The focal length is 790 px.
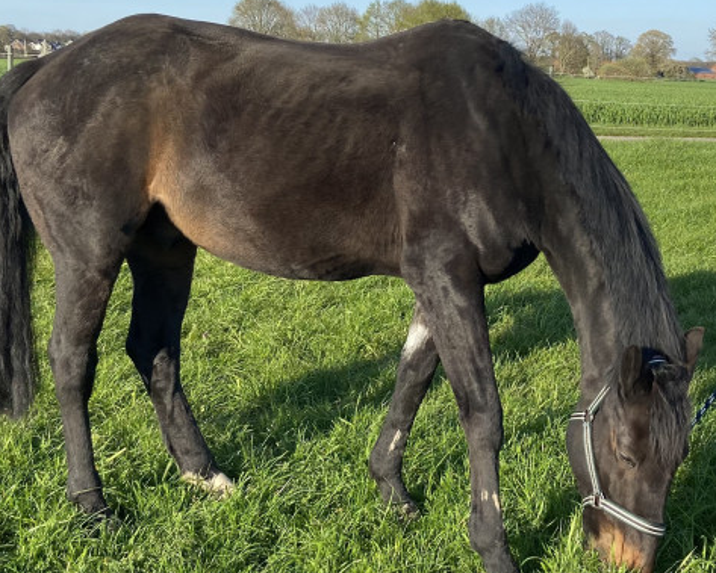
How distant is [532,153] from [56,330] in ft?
6.74

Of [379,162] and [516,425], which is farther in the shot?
[516,425]

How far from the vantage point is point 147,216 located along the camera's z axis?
3.32 meters

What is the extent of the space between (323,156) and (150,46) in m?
0.91

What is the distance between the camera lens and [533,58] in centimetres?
346

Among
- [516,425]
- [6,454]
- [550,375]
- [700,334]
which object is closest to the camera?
[700,334]

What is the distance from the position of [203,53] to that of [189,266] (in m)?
1.08

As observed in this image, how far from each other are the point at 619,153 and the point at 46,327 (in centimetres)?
1327

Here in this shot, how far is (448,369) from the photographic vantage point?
2936 mm

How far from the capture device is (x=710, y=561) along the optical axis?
296 cm

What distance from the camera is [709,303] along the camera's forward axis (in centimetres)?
653

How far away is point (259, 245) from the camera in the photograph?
3.18 meters

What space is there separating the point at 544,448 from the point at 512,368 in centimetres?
123

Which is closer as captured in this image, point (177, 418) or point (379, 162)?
point (379, 162)

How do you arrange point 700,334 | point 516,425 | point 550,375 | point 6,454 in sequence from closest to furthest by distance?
point 700,334, point 6,454, point 516,425, point 550,375

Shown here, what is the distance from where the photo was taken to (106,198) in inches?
124

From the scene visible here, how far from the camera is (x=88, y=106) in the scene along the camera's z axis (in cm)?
315

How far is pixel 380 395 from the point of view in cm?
453

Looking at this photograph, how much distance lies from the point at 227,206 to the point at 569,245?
4.33ft

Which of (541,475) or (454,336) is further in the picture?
(541,475)

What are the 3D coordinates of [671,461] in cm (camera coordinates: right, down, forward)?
(102, 57, 261)

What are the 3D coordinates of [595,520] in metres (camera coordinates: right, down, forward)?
(0.83, 0.82, 2.81)

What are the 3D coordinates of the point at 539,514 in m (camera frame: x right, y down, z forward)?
(0.73, 0.92, 3.21)
